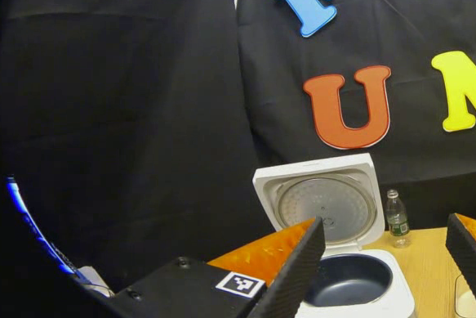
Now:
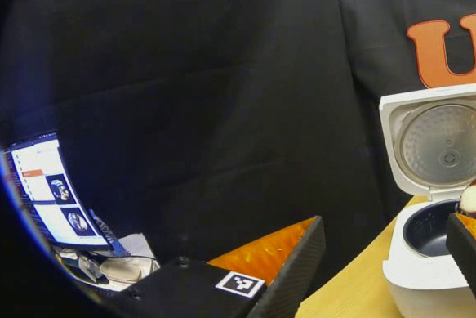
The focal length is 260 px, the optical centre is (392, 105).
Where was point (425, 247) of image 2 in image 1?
[318, 297]
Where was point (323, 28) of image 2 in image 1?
[223, 80]
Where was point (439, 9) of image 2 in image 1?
[336, 61]
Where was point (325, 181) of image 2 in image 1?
[235, 232]
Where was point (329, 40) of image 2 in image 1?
[229, 92]
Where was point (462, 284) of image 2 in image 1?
out of view
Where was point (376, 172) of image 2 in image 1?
hidden
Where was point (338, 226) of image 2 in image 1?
hidden
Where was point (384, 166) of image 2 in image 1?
hidden
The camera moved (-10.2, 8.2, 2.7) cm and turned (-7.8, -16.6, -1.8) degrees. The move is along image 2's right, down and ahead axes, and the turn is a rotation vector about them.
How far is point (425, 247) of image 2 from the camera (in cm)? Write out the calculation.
In image 1: (318, 297)
Lens distortion: too large to triangulate
Depth by eye ≈ 42.0 cm
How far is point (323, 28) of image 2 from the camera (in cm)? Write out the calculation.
In image 1: (223, 80)
Lens distortion: too large to triangulate
Depth by eye ≈ 87.8 cm
